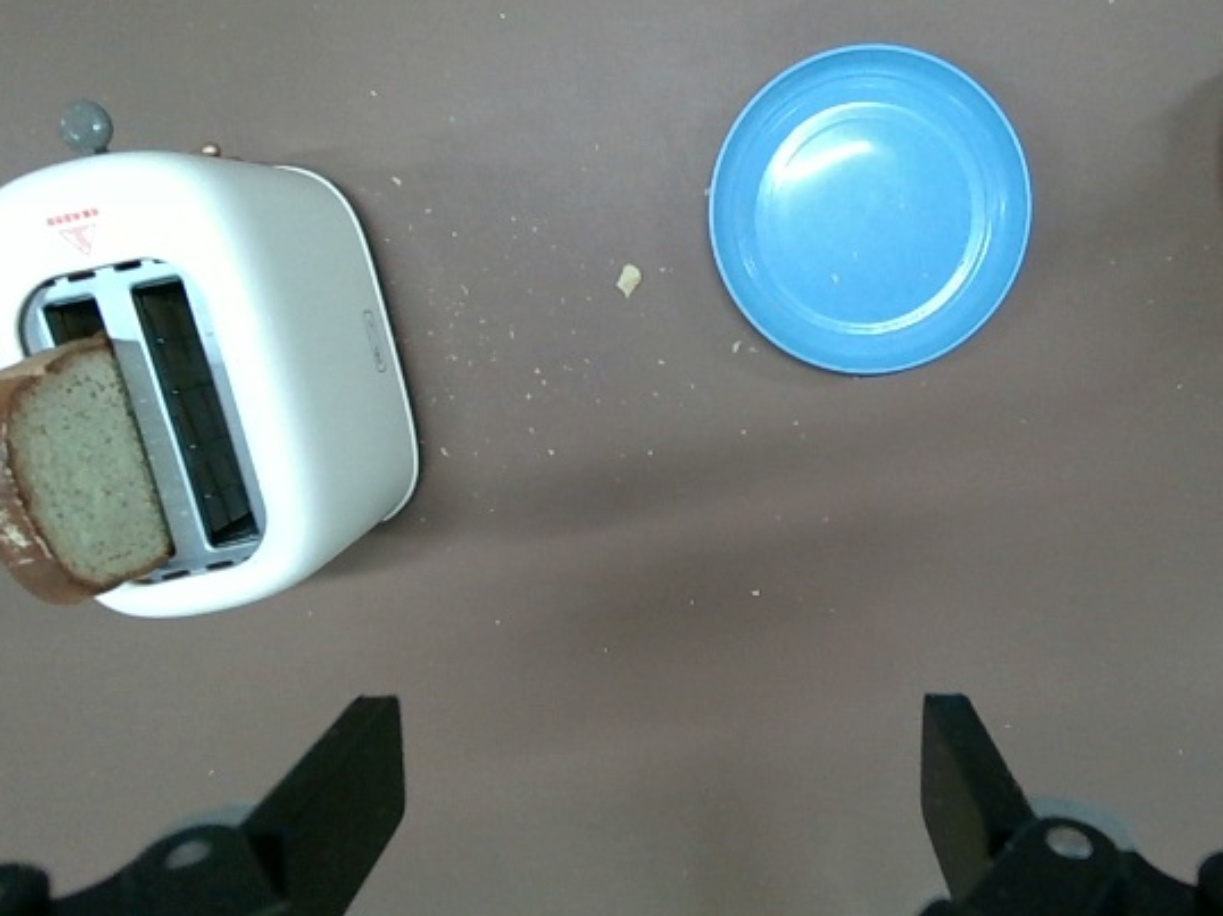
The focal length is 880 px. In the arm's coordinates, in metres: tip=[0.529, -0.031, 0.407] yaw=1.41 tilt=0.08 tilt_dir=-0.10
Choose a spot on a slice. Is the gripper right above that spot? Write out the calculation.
Slice: at (73, 512)
Spot straight below the gripper: (702, 366)
Error right in the image ≈ -0.260 m
Error up in the image ≈ -0.025 m
Image right, in the arm's axes = (cos(yaw), sin(yaw)) = (cos(1.41), sin(1.41)) = (0.160, 0.987)
Image up, in the arm's axes = (-sin(yaw), cos(yaw)) = (-0.987, 0.160)
Move = error right × image right + error up × image up = -0.260 × (0.160, 0.987) + (-0.025) × (-0.987, 0.160) = (-0.017, -0.261) m
Target = tip + move = (0.529, -0.031) + (-0.017, -0.261) = (0.512, -0.292) m
Distance to move = √((-0.017)² + (-0.261)²) = 0.262 m
Lined up (within 0.02 m)? 0.262 ≥ 0.02, so no
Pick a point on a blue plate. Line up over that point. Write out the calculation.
Blue plate: at (874, 187)
Spot straight below the gripper: (702, 366)
Error right in the image ≈ 0.109 m
Error up in the image ≈ 0.112 m
Image right, in the arm's axes = (cos(yaw), sin(yaw)) = (cos(1.41), sin(1.41)) = (0.160, 0.987)
Image up, in the arm's axes = (-sin(yaw), cos(yaw)) = (-0.987, 0.160)
Move = error right × image right + error up × image up = 0.109 × (0.160, 0.987) + 0.112 × (-0.987, 0.160) = (-0.093, 0.126) m
Target = tip + move = (0.529, -0.031) + (-0.093, 0.126) = (0.436, 0.095) m
Distance to move = √((-0.093)² + 0.126²) = 0.157 m
Lined up already (within 0.02 m)? 0.157 ≥ 0.02, so no
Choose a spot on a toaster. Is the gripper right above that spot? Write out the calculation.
Toaster: at (221, 269)
Spot straight below the gripper: (702, 366)
Error right in the image ≈ -0.216 m
Error up in the image ≈ 0.073 m
Image right, in the arm's axes = (cos(yaw), sin(yaw)) = (cos(1.41), sin(1.41)) = (0.160, 0.987)
Image up, in the arm's axes = (-sin(yaw), cos(yaw)) = (-0.987, 0.160)
Move = error right × image right + error up × image up = -0.216 × (0.160, 0.987) + 0.073 × (-0.987, 0.160) = (-0.107, -0.202) m
Target = tip + move = (0.529, -0.031) + (-0.107, -0.202) = (0.422, -0.233) m
Distance to move = √((-0.107)² + (-0.202)²) = 0.229 m
Lined up (within 0.02 m)? 0.229 ≥ 0.02, so no
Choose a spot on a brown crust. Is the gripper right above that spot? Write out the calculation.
Brown crust: at (14, 535)
Spot straight below the gripper: (702, 366)
Error right in the image ≈ -0.266 m
Error up in the image ≈ -0.026 m
Image right, in the arm's axes = (cos(yaw), sin(yaw)) = (cos(1.41), sin(1.41)) = (0.160, 0.987)
Image up, in the arm's axes = (-sin(yaw), cos(yaw)) = (-0.987, 0.160)
Move = error right × image right + error up × image up = -0.266 × (0.160, 0.987) + (-0.026) × (-0.987, 0.160) = (-0.017, -0.267) m
Target = tip + move = (0.529, -0.031) + (-0.017, -0.267) = (0.512, -0.298) m
Distance to move = √((-0.017)² + (-0.267)²) = 0.268 m
Lined up (within 0.02 m)? 0.268 ≥ 0.02, so no
